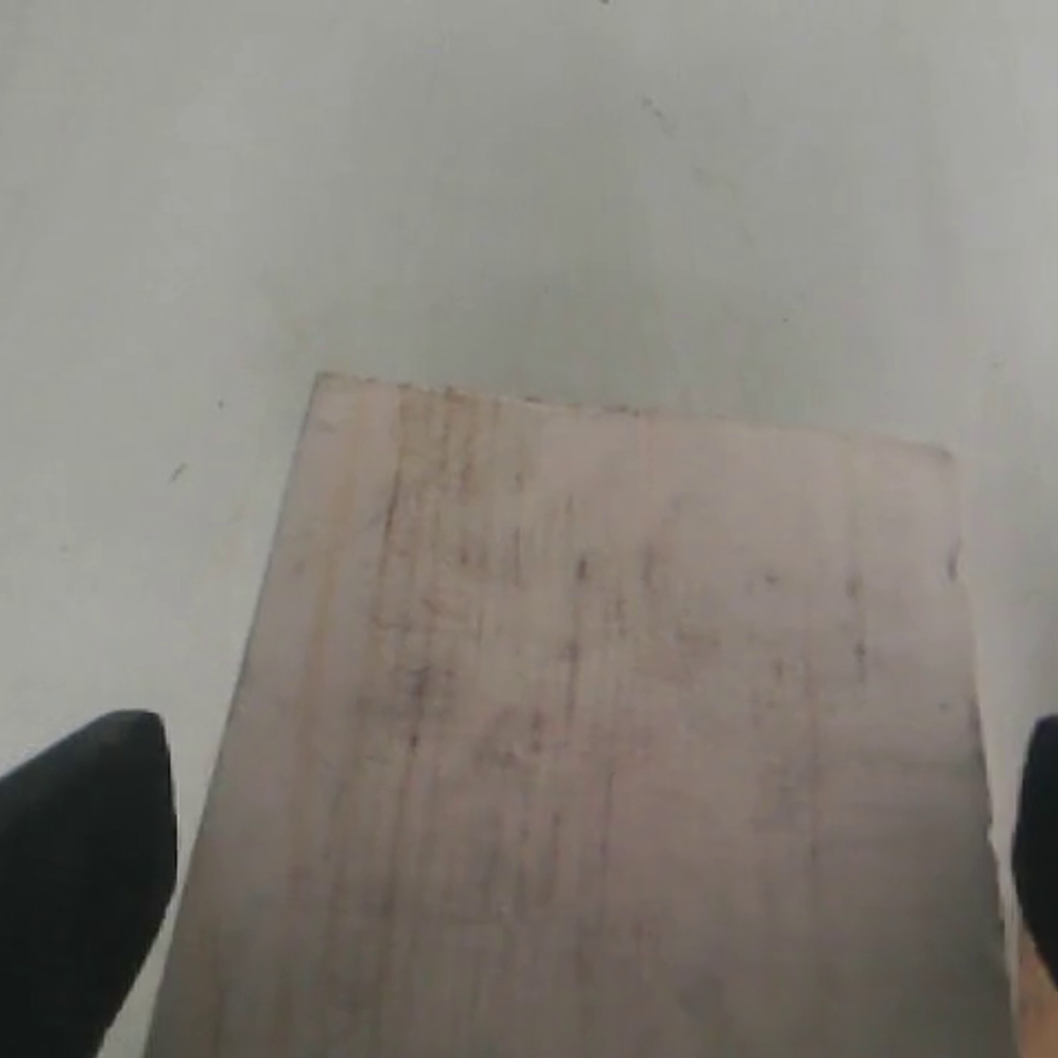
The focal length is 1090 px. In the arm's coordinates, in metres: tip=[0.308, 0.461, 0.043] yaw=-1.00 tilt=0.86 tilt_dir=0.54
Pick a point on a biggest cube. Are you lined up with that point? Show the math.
Biggest cube: pixel (623, 600)
Spot straight below the gripper: (608, 790)
Offset right in the image ≈ 0.000 m
Offset up in the image ≈ 0.019 m
Image right, in the arm's axes = (cos(yaw), sin(yaw)) = (cos(-1.00), sin(-1.00)) = (0.540, -0.841)
Image up, in the arm's axes = (-sin(yaw), cos(yaw)) = (0.841, 0.540)
Move = offset right × image right + offset up × image up = 0.000 × (0.540, -0.841) + 0.019 × (0.841, 0.540) = (0.016, 0.010) m
New position = tip + move = (0.308, 0.461) + (0.016, 0.010) = (0.324, 0.471) m
Length of the move = √(0.016² + 0.010²) = 0.019 m
Lined up (within 0.02 m)? 0.019 < 0.02, so yes
